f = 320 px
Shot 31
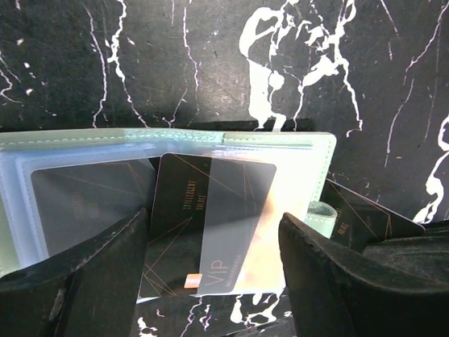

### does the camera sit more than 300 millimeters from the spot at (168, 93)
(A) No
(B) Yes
(A) No

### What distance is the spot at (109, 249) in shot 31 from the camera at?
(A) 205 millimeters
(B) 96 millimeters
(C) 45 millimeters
(B) 96 millimeters

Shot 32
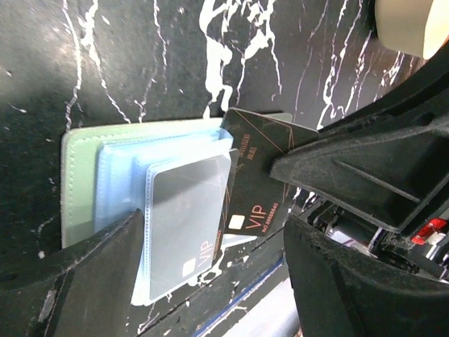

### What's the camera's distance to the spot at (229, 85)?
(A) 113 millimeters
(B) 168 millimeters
(B) 168 millimeters

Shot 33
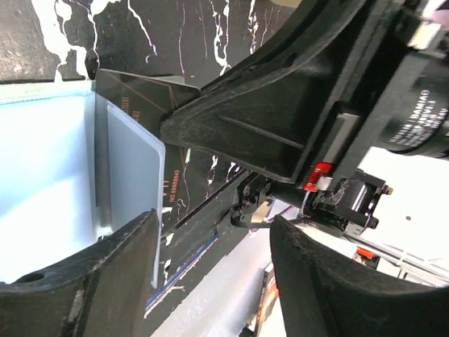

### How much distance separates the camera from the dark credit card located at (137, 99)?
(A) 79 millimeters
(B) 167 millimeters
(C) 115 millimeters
(B) 167 millimeters

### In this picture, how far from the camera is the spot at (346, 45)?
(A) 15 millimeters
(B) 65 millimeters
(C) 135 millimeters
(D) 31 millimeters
(C) 135 millimeters

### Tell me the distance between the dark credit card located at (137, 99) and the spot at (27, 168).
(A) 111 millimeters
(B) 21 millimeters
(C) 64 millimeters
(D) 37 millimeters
(C) 64 millimeters

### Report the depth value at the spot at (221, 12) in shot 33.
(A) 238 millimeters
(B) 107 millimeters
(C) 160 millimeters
(A) 238 millimeters

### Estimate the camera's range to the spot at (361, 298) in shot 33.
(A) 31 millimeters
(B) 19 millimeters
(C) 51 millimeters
(C) 51 millimeters

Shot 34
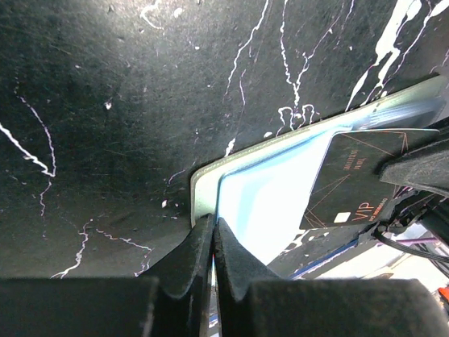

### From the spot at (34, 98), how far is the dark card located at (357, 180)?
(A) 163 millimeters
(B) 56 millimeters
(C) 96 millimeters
(A) 163 millimeters

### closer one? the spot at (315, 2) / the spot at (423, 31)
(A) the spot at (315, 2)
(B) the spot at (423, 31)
(A) the spot at (315, 2)

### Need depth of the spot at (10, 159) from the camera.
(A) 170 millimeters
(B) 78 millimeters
(B) 78 millimeters

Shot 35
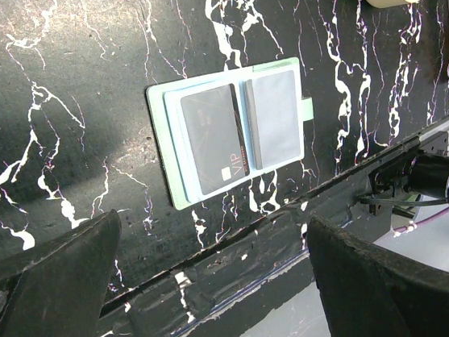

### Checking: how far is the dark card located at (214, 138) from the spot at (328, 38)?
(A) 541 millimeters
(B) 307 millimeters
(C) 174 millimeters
(C) 174 millimeters

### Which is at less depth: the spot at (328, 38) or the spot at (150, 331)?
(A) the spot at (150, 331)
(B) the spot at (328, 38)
(A) the spot at (150, 331)

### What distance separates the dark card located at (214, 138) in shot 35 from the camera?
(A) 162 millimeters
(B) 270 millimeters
(B) 270 millimeters

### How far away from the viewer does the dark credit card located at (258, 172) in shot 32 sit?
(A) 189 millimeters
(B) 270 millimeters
(A) 189 millimeters

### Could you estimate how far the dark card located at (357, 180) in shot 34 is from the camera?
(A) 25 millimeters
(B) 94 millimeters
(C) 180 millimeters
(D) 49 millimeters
(C) 180 millimeters

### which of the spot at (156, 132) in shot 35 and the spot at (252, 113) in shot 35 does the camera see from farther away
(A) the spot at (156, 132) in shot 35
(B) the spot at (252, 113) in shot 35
(B) the spot at (252, 113) in shot 35

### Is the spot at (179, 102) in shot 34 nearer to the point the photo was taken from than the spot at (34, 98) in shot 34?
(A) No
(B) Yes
(A) No

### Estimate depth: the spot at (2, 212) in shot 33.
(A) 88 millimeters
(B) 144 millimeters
(B) 144 millimeters

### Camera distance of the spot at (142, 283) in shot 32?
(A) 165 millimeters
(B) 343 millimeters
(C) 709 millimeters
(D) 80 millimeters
(A) 165 millimeters

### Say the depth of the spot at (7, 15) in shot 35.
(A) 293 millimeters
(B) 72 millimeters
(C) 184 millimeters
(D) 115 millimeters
(C) 184 millimeters

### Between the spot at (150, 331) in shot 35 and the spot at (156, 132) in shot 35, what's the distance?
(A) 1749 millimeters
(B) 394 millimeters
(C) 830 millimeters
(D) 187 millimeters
(D) 187 millimeters

